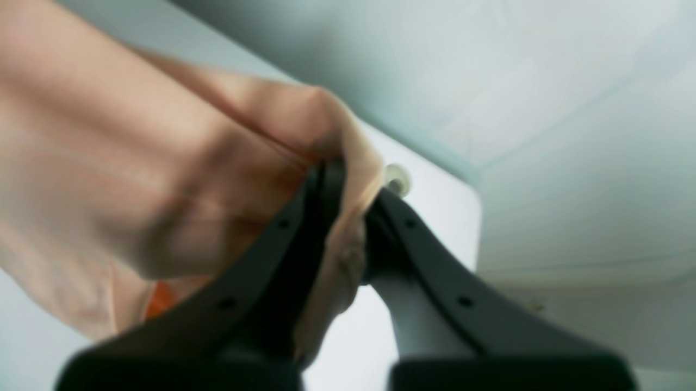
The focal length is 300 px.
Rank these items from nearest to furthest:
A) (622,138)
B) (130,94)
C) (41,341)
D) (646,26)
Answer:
1. (130,94)
2. (41,341)
3. (646,26)
4. (622,138)

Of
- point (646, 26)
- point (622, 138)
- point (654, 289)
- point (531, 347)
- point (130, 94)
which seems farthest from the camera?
point (654, 289)

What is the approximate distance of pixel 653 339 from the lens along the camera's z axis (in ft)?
3.388

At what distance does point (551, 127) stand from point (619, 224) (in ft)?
1.464

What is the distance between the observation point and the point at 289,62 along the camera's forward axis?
1.937ft

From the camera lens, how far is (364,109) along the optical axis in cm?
65.3

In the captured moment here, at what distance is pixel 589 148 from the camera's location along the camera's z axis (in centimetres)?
59.9

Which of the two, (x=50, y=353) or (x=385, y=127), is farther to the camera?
(x=385, y=127)

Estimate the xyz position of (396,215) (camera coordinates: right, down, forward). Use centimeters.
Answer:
(1.4, 0.6, 8.8)

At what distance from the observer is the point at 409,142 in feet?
2.333

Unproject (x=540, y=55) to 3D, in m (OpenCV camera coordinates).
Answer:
(0.301, -0.222, 0.465)

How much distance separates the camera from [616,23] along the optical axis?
15.96 inches

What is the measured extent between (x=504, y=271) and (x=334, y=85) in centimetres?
111.8

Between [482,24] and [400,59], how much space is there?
138mm

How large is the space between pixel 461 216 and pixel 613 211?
1.494 ft

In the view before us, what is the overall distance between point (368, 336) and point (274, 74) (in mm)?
452

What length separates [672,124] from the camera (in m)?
0.505

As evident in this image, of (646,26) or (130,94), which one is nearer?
(130,94)

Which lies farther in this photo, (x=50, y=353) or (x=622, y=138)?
(x=622, y=138)

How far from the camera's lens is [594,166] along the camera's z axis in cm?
63.6

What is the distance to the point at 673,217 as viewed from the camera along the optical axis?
714 mm

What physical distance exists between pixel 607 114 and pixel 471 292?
0.656 metres

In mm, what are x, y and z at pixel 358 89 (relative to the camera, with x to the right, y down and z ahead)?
(19, -218, 607)
